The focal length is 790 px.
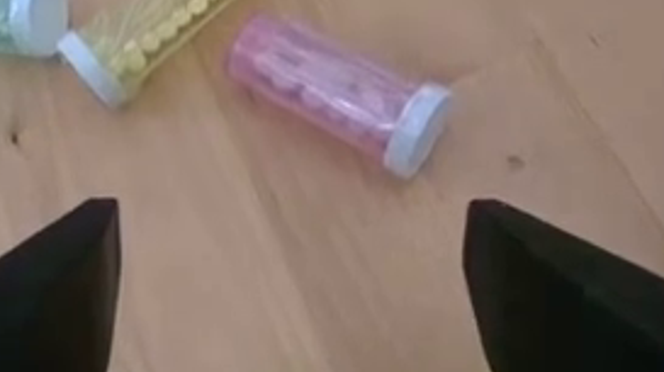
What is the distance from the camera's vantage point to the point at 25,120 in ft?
0.810

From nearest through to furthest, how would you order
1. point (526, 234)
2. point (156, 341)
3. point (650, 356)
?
point (650, 356) < point (526, 234) < point (156, 341)

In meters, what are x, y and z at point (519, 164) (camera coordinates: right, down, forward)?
(0.052, -0.007, 0.230)

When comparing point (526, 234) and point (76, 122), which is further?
point (76, 122)

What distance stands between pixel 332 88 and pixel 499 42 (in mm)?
56

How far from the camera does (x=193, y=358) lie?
223 millimetres

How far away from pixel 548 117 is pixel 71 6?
0.515 feet

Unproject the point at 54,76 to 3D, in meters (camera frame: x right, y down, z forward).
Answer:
(-0.092, -0.036, 0.250)

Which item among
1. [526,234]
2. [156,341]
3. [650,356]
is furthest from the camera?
[156,341]

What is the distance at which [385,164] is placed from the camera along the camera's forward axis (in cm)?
22.0

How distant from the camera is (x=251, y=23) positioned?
233mm

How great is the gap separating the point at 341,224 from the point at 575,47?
0.086 m

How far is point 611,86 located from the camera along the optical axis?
0.769ft

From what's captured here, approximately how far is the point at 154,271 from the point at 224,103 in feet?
0.181

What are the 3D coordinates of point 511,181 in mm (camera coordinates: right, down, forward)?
(49, -2, 229)

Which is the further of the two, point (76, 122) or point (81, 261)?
point (76, 122)

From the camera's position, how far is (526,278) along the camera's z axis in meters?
0.096

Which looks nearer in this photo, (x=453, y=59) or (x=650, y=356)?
(x=650, y=356)

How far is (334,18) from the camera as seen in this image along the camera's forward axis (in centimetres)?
24.7

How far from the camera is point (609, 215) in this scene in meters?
0.225

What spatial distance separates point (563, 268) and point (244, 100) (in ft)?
0.542

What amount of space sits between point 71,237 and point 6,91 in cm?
18.5

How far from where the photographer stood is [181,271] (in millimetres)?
230
